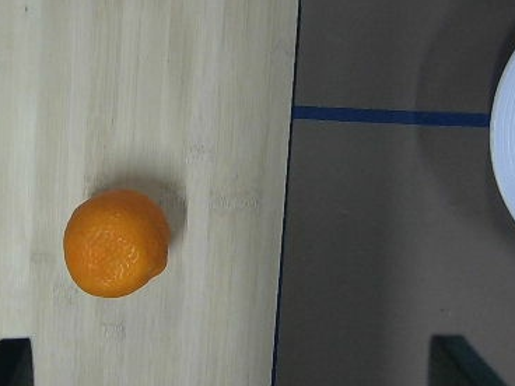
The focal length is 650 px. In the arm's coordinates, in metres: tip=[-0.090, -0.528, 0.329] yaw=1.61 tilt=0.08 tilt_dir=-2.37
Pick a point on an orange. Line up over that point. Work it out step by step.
Orange: pixel (118, 241)
Where the gripper would land: (218, 174)
Gap right in the image ≈ -0.065 m
Gap up in the image ≈ -0.032 m
Image right, in the arm's axes = (cos(yaw), sin(yaw)) = (cos(1.61), sin(1.61)) = (-0.039, 0.999)
Image up, in the arm's axes = (-sin(yaw), cos(yaw)) = (-0.999, -0.039)
Move = gap right · image right + gap up · image up = -0.065 · (-0.039, 0.999) + (-0.032) · (-0.999, -0.039) = (0.035, -0.064) m
Target = tip + move = (-0.090, -0.528) + (0.035, -0.064) = (-0.055, -0.592) m
Distance to move = √(0.035² + (-0.064)²) = 0.073 m
Already lined up (within 0.02 m)? 0.073 ≥ 0.02, so no
